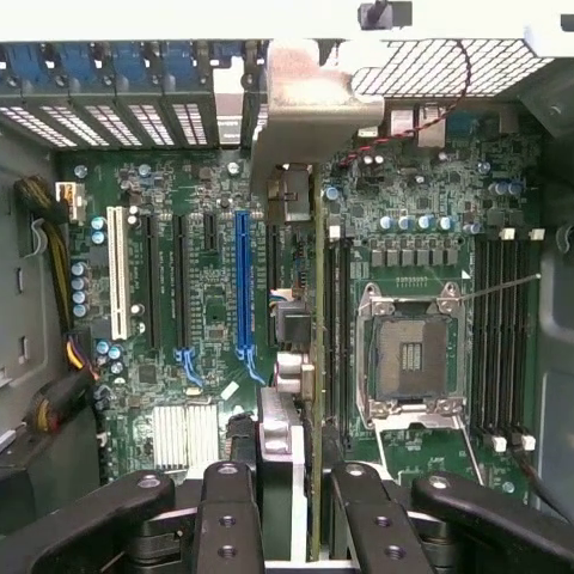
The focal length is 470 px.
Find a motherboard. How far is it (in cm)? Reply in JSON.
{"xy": [195, 287], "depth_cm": 31.8}
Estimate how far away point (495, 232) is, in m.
0.304
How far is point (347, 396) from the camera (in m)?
0.326
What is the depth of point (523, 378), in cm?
32.8
